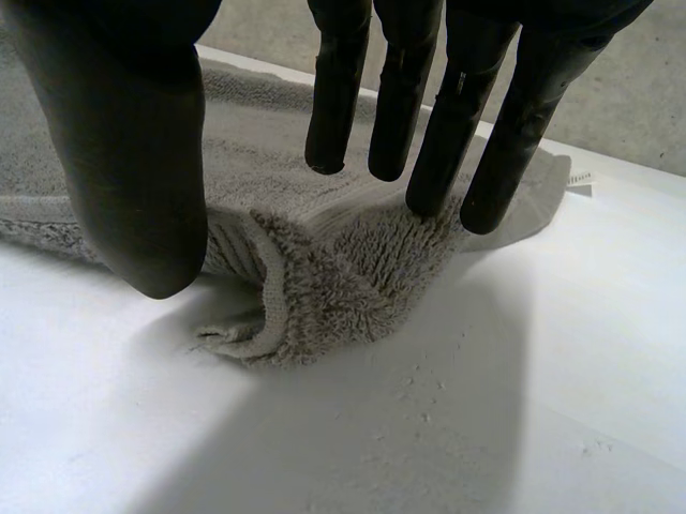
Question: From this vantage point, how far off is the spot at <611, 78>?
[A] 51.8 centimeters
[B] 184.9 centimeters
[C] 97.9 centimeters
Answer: A

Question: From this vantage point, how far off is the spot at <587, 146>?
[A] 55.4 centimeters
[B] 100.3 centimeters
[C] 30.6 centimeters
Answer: A

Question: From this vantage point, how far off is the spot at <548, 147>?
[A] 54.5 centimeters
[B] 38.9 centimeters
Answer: A

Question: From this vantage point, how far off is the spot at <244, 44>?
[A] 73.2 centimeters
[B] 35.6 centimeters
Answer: A

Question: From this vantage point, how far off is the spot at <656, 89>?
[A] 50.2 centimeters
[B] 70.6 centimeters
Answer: A

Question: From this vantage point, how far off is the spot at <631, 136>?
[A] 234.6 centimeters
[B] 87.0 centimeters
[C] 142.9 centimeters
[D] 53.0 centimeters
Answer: D

